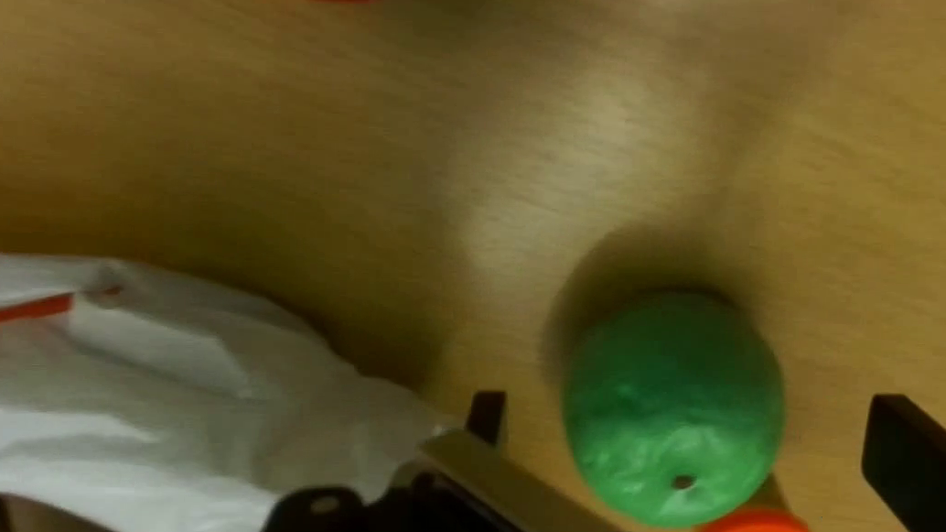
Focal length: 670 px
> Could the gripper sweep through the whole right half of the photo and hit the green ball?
Yes.
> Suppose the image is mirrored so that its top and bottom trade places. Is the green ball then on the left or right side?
Right.
